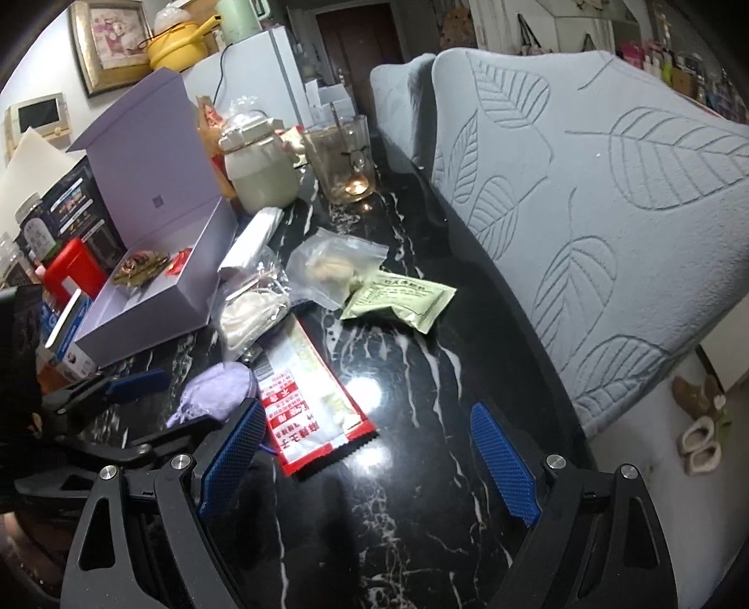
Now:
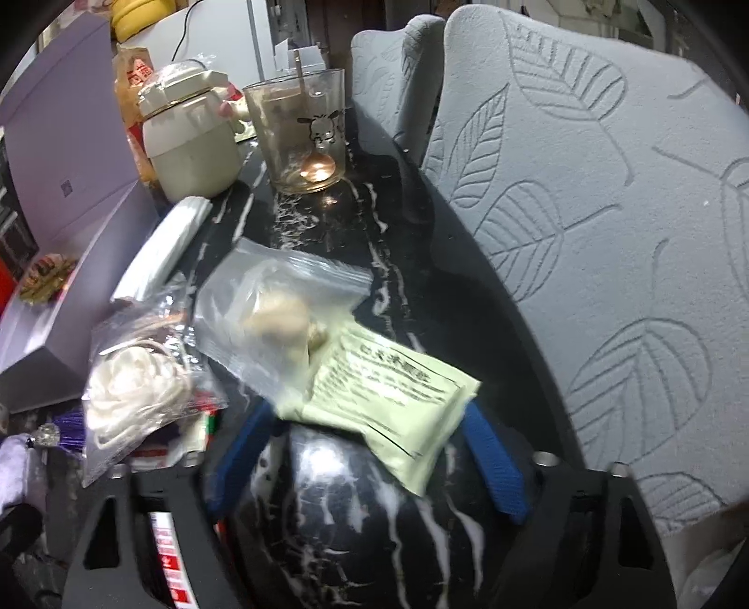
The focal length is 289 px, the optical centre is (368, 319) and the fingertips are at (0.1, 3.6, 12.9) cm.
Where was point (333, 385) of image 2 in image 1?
[370, 298]
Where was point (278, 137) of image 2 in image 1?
[327, 166]
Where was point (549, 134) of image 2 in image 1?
[504, 141]
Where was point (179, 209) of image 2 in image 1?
[261, 215]
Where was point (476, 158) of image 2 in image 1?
[464, 166]
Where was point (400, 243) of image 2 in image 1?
[412, 226]
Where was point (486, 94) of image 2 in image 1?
[464, 120]
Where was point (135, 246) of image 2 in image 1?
[227, 241]
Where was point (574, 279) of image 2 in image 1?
[527, 232]
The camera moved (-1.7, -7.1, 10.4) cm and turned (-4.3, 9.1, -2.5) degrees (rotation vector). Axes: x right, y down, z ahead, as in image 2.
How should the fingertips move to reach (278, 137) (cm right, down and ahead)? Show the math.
Match in image 1: (327, 166)
Lens distortion: too large to triangulate
Depth ≈ 19.4 cm
Right of the camera ≈ -7.4 cm
Down from the camera ≈ -14.9 cm
From the fingertips = (right, down, depth) - fingertips = (-7.4, -14.9, 19.4) - (0.1, 3.6, 12.9) = (-7.5, -18.5, 6.5) cm
Would closing now pinch that exact spot? no
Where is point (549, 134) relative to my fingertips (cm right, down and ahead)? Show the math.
Match in image 1: (504, 141)
Lens distortion: too large to triangulate
Depth ≈ 15.0 cm
Right of the camera ≈ 13.4 cm
Down from the camera ≈ -13.8 cm
From the fingertips = (right, down, depth) - fingertips = (13.4, -13.8, 15.0) - (0.1, 3.6, 12.9) = (13.3, -17.4, 2.1) cm
Would closing now pinch that exact spot? no
